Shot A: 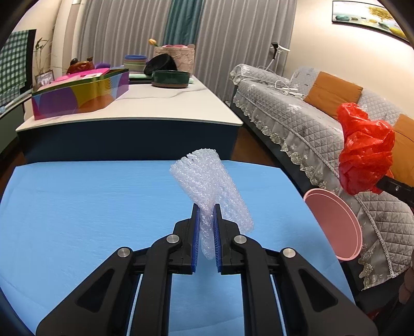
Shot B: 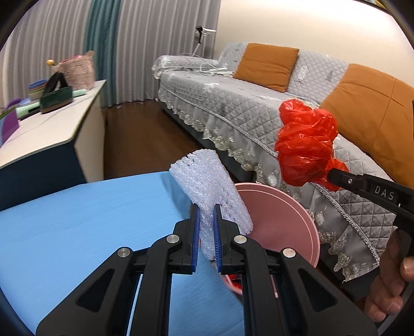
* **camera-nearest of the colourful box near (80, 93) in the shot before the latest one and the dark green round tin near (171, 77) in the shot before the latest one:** the colourful box
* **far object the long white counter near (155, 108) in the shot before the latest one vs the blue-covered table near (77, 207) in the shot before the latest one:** the long white counter
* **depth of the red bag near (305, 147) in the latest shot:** 12.1 centimetres
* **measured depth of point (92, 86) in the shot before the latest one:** 22.3 centimetres
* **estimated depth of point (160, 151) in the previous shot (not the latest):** 30.7 centimetres
